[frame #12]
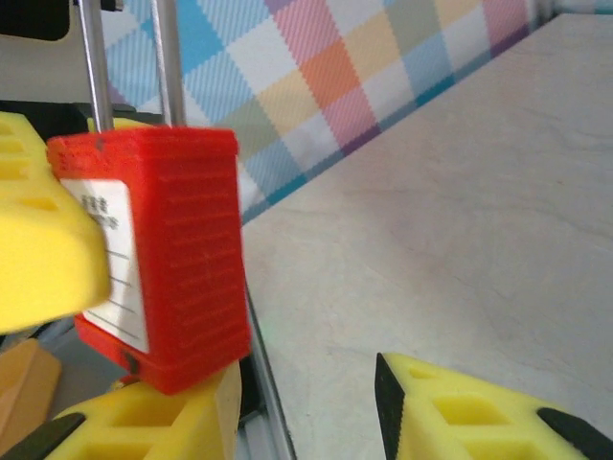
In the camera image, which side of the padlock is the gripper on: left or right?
Right
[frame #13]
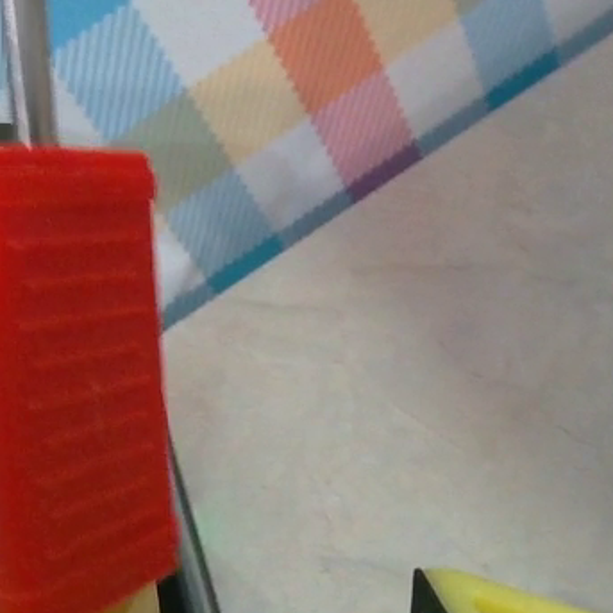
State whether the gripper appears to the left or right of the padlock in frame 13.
Right
